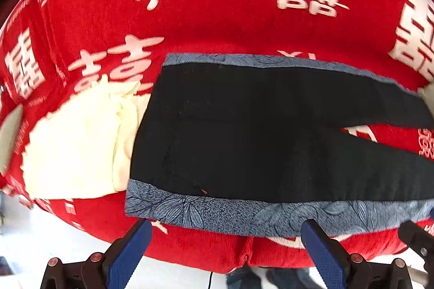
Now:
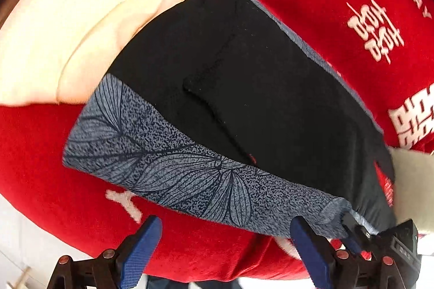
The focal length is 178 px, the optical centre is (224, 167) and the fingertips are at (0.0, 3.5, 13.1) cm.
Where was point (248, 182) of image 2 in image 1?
[198, 208]
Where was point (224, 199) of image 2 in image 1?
[188, 217]
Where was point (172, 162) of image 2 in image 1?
[164, 205]
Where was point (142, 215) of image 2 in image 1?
[167, 230]
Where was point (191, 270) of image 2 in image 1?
[206, 259]
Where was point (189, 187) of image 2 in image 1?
[172, 215]
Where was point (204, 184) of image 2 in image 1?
[177, 212]
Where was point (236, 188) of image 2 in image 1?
[192, 212]
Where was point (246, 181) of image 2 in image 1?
[197, 207]
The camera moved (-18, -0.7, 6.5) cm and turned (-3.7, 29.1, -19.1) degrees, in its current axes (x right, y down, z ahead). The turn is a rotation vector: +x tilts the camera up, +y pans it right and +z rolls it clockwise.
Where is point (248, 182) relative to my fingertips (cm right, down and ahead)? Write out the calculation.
In image 1: (198, 208)
Lens distortion: small
Corrected for the turn = (198, 208) rotated by (3.7, -29.1, 19.1) degrees = (76, 174)
Parallax in x = 76 − 248 = -172 px
Pixels from centre = 76 − 224 = -148 px
Depth = (focal length × move right − pixels from centre × move ahead) / parallax = (178 × (-18) − (-148) × 6.5) / (-172) = (-3204 − (-962)) / (-172) = -2242 / (-172) = 13.0 cm
Right of the camera = (x − centre x) × depth / focal length = (248 − 224) × 13.0 / 178 = 1.8 cm
Down from the camera = (y − centre y) × depth / focal length = (182 − 167) × 13.0 / 178 = 1.1 cm
Offset = (right, down, depth) − fingertips = (1.8, 1.1, 13.0) − (0.0, 3.5, 13.1) = (1.8, -2.4, -0.1) cm
Is that point where the fingertips would close? no
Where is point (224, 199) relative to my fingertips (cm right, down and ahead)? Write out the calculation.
In image 1: (188, 217)
Lens distortion: small
Corrected for the turn = (188, 217) rotated by (3.7, -29.1, 19.1) degrees = (56, 181)
Parallax in x = 56 − 224 = -168 px
Pixels from centre = 56 − 224 = -168 px
Depth = (focal length × move right − pixels from centre × move ahead) / parallax = (178 × (-18) − (-168) × 6.5) / (-168) = (-3204 − (-1092)) / (-168) = -2112 / (-168) = 12.6 cm
Right of the camera = (x − centre x) × depth / focal length = (224 − 224) × 12.6 / 178 = 0.0 cm
Down from the camera = (y − centre y) × depth / focal length = (199 − 167) × 12.6 / 178 = 2.3 cm
Offset = (right, down, depth) − fingertips = (0.0, 2.3, 12.6) − (0.0, 3.5, 13.1) = (0.0, -1.2, -0.5) cm
Is that point where the fingertips would close? maybe
